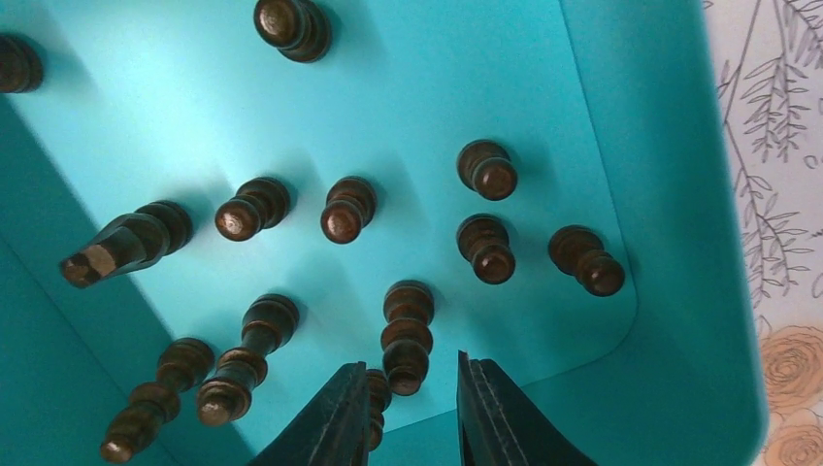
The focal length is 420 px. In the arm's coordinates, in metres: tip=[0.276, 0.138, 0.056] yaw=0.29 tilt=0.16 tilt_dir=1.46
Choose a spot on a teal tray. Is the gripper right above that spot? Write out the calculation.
Teal tray: at (592, 107)
Going straight down, the gripper lands at: (417, 328)
Error right in the picture ≈ 0.052 m
Error up in the picture ≈ 0.060 m
Picture right, in the arm's axes = (cos(yaw), sin(yaw)) = (cos(0.29), sin(0.29)) = (0.958, 0.286)
Picture up, in the arm's axes = (-sin(yaw), cos(yaw)) = (-0.286, 0.958)
Move = error right * picture right + error up * picture up = 0.052 * (0.958, 0.286) + 0.060 * (-0.286, 0.958) = (0.033, 0.072) m
New position = tip + move = (0.276, 0.138) + (0.033, 0.072) = (0.309, 0.210) m
Distance to move = sqrt(0.033^2 + 0.072^2) = 0.079 m
Lined up (within 0.02 m)? 0.079 >= 0.02, so no
